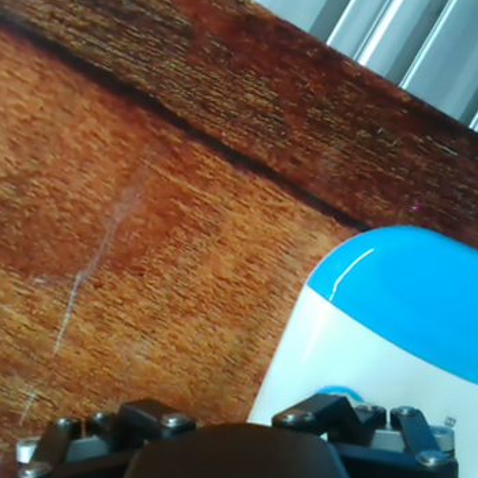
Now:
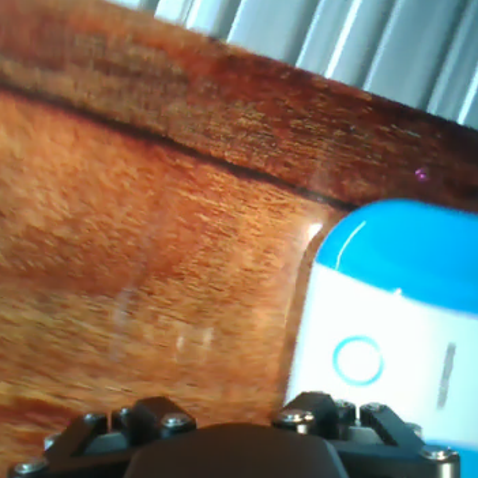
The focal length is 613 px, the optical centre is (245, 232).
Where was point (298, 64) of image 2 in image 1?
[329, 42]
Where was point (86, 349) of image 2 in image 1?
[3, 339]
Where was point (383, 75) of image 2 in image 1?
[426, 74]
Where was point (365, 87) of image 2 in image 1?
[403, 85]
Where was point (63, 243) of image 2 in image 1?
[0, 203]
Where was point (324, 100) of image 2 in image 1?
[353, 91]
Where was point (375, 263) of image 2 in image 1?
[378, 300]
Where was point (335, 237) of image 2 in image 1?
[336, 259]
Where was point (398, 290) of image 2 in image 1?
[398, 338]
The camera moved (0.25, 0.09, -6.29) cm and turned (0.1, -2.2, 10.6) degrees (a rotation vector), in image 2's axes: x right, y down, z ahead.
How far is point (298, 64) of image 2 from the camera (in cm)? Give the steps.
Same point in image 1: (329, 42)
Lens distortion: small
Corrected for the turn = (329, 42) rotated by (-0.1, 2.2, -10.6) degrees = (316, 28)
Shift in y = 28 - 64 = -36 px
Pixels from centre = 28 - 232 = -204 px
Depth = (focal length × move down - pixels from centre × move ahead) / shift = (613 × 0.09 - (-204) × (-6.29)) / (-36) = (55.17 - 1283.16) / (-36) = -1227.99 / (-36) = 34.1 cm
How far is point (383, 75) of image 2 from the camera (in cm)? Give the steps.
Same point in image 1: (426, 74)
Lens distortion: small
Corrected for the turn = (426, 74) rotated by (-0.1, 2.2, -10.6) degrees = (419, 40)
Shift in x = 419 - 383 = 36 px
Pixels from centre = 419 - 245 = 174 px
Depth = (focal length × move right - pixels from centre × move ahead) / shift = (613 × 0.25 - 174 × (-6.29)) / 36 = (153.25 - (-1094.46)) / 36 = 1247.71 / 36 = 34.7 cm
